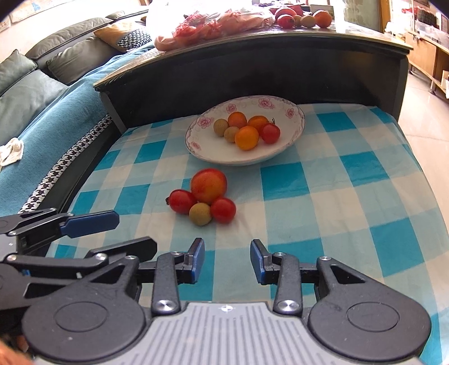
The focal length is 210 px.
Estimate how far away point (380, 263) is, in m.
0.16
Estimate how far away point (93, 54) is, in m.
0.89
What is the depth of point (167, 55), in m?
0.30
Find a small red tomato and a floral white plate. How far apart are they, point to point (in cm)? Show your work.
Small red tomato: pixel (223, 208), depth ≈ 23.1 cm
Floral white plate: pixel (203, 143), depth ≈ 32.8 cm
Difference in the image plane ≈ 10.3 cm
Depth difference = 32.8 - 23.1 = 9.7 cm
Total distance = √(difference in the image plane² + depth difference²) = √(10.3² + 9.7²) = 14.1 cm
